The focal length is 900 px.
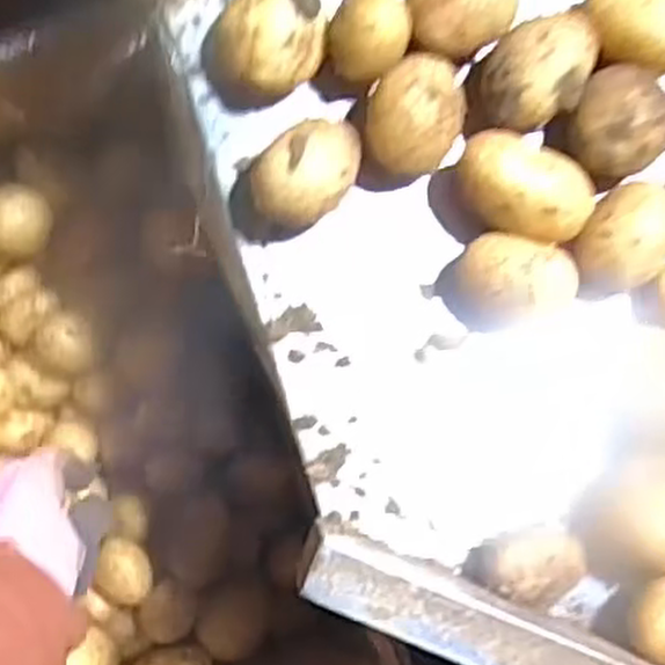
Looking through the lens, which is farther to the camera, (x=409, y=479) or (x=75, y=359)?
(x=75, y=359)

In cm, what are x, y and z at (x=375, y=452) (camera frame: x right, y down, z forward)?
(2.0, 5.5, 40.8)

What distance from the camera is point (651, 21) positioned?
0.400 metres

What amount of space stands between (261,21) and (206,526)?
1.074ft

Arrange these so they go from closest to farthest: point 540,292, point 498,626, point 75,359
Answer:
1. point 498,626
2. point 540,292
3. point 75,359

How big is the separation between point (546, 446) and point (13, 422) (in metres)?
0.363

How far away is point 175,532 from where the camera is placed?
58.1 cm

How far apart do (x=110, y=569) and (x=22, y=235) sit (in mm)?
227

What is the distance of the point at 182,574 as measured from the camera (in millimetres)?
573

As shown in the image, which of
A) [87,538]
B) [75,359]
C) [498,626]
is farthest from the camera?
[75,359]

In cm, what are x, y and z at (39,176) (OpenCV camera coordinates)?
(-20.4, -10.9, 61.9)

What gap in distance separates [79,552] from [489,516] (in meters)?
0.226

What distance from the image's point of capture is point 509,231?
0.393 metres

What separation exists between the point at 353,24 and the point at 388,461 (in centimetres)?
19.1

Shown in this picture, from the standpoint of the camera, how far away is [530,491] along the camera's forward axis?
41.4cm

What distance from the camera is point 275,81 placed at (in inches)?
15.35

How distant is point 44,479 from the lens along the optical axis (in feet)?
1.636

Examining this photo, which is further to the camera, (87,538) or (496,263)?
(87,538)

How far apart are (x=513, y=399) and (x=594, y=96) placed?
137mm

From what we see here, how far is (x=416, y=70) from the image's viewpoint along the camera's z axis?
385 mm

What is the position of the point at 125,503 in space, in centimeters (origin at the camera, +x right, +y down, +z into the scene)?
(-14.0, 11.6, 59.6)

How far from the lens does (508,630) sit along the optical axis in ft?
1.158

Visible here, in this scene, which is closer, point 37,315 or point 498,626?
point 498,626
